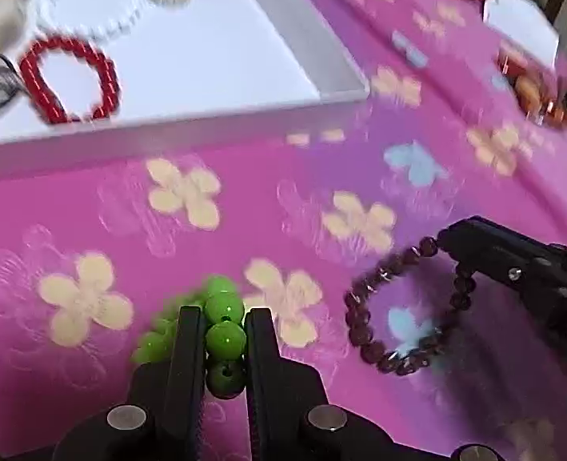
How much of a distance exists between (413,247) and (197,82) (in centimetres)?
15.1

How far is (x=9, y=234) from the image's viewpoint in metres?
0.183

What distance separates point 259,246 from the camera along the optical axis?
0.226 m

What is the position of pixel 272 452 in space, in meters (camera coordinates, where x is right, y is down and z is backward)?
(-0.001, 0.037, -0.077)

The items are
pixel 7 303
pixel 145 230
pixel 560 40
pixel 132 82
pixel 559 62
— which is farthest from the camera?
pixel 560 40

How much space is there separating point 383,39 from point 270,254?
0.226 meters

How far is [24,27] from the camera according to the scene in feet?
0.782

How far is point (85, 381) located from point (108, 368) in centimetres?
1.0

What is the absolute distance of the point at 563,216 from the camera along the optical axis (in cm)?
32.3

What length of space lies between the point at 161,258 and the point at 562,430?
24.1 centimetres

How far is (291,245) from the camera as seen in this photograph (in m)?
0.234

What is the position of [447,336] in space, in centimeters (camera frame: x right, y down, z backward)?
(8.5, 5.4, -23.9)

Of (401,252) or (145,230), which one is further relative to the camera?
(401,252)

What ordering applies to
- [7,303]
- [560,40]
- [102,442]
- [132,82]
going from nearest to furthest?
1. [102,442]
2. [7,303]
3. [132,82]
4. [560,40]

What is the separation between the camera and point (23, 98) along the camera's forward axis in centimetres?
21.6

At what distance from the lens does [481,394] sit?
0.228 m

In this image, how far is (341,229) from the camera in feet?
0.819

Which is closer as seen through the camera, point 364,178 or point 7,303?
point 7,303

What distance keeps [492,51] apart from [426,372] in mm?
367

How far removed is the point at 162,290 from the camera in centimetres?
19.8

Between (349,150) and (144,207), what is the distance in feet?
0.417

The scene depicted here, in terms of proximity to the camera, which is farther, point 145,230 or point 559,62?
point 559,62

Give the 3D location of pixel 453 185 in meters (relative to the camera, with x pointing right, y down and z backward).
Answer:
(0.109, -0.028, -0.303)
